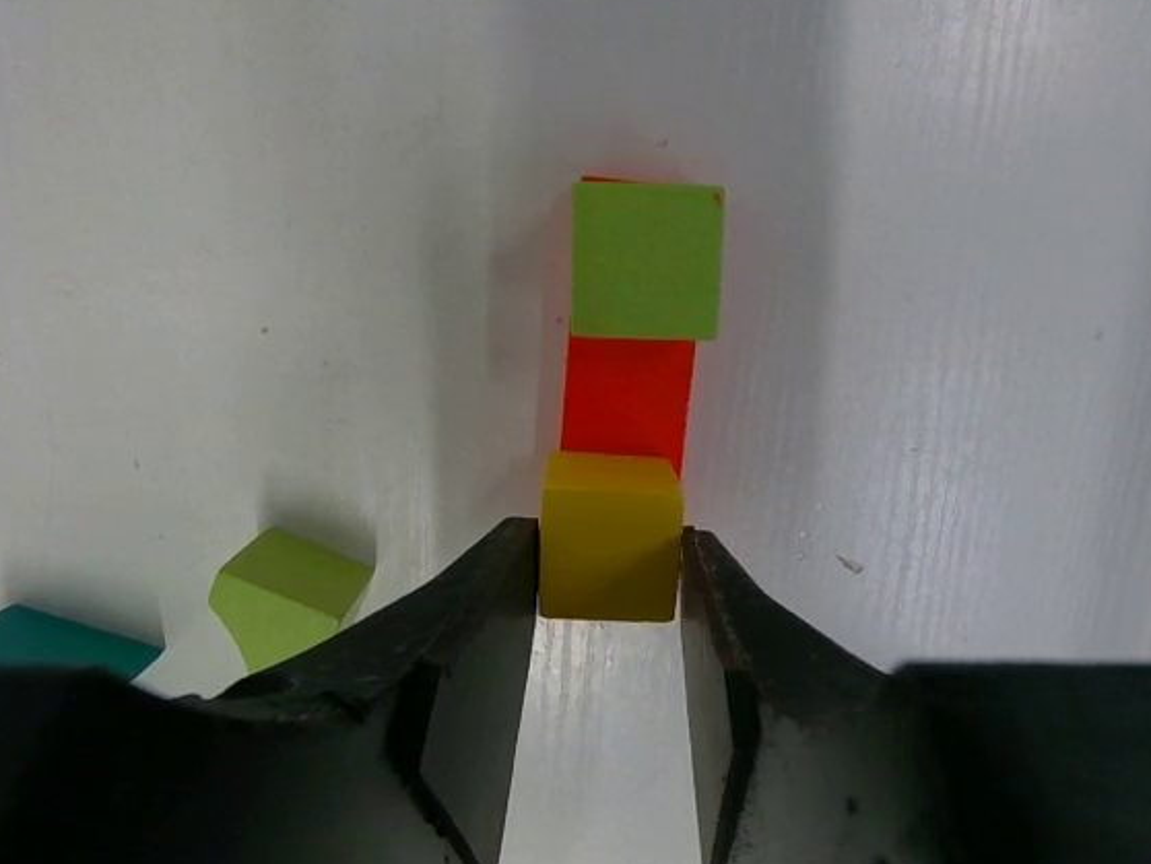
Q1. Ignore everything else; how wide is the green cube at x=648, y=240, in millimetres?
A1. 23 millimetres

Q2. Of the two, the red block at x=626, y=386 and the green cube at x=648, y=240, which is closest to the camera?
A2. The green cube sits closer.

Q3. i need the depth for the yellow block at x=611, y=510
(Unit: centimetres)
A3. Somewhere near 14.1 centimetres.

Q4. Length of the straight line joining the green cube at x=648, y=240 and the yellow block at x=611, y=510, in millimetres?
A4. 46 millimetres or so.

